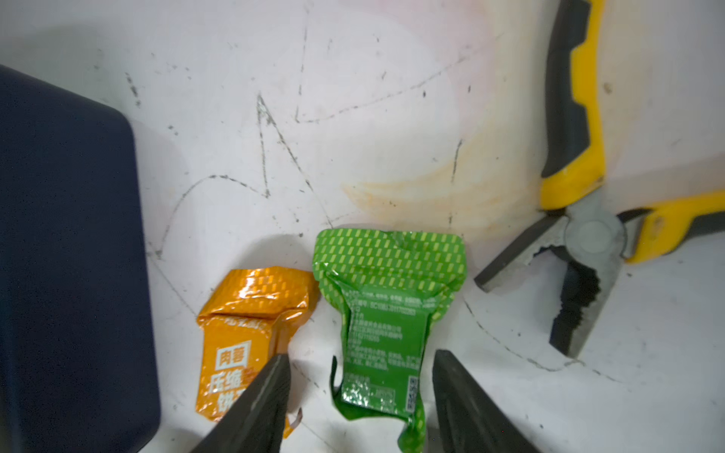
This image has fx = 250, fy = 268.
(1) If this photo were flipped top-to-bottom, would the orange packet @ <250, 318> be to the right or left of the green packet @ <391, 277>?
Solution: Left.
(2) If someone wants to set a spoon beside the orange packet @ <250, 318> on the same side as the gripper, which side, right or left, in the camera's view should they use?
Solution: Right.
